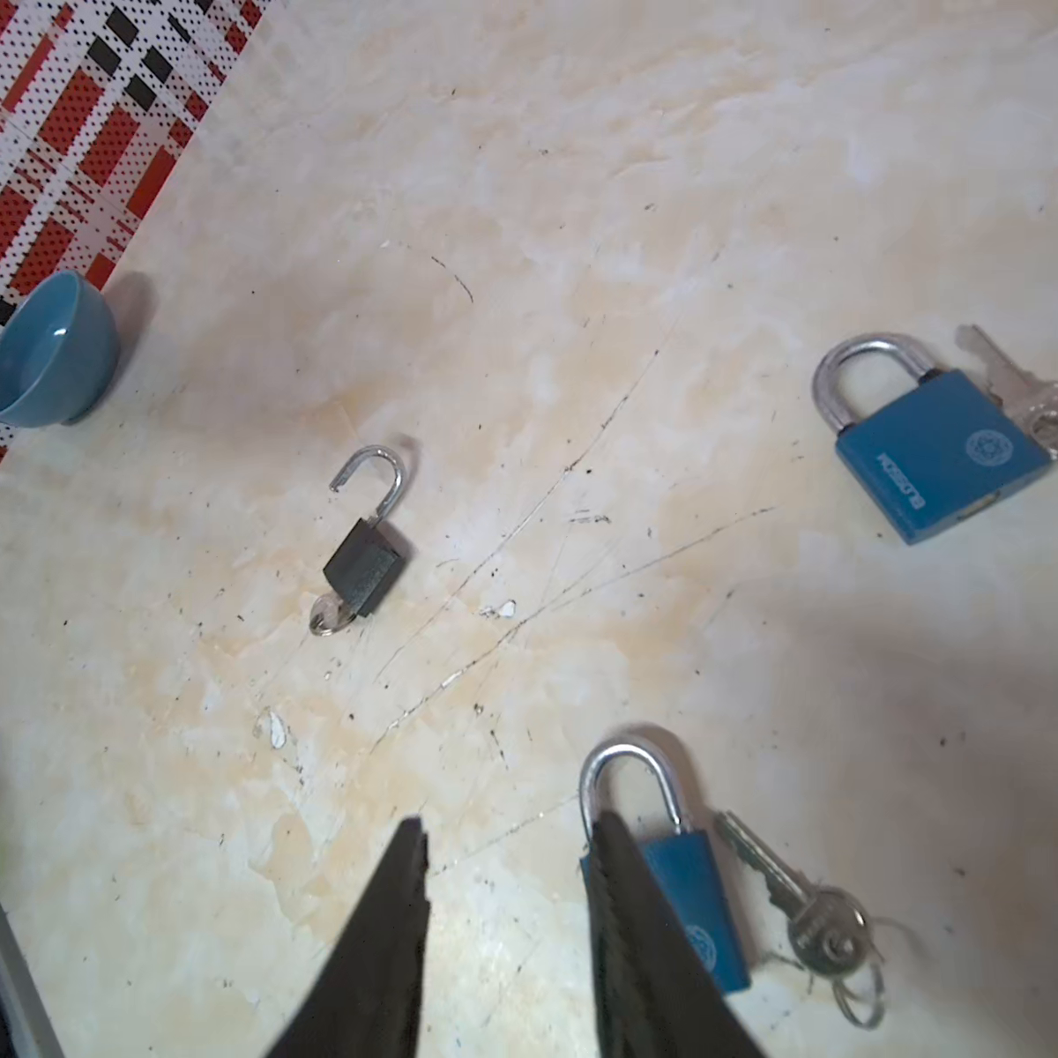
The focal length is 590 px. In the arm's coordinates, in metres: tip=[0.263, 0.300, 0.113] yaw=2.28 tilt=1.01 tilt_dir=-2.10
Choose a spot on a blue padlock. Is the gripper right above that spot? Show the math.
Blue padlock: at (696, 906)
Spot straight below the gripper: (649, 843)
Error right in the image ≈ 0.014 m
Error up in the image ≈ -0.013 m
Image right, in the arm's axes = (cos(yaw), sin(yaw)) = (cos(2.28), sin(2.28)) = (-0.651, 0.759)
Image up, in the arm's axes = (-sin(yaw), cos(yaw)) = (-0.759, -0.651)
Move = error right × image right + error up × image up = 0.014 × (-0.651, 0.759) + (-0.013) × (-0.759, -0.651) = (0.001, 0.019) m
New position = tip + move = (0.263, 0.300) + (0.001, 0.019) = (0.264, 0.319) m
Distance to move = √(0.001² + 0.019²) = 0.019 m
Lined up (within 0.02 m)? 0.019 < 0.02, so yes
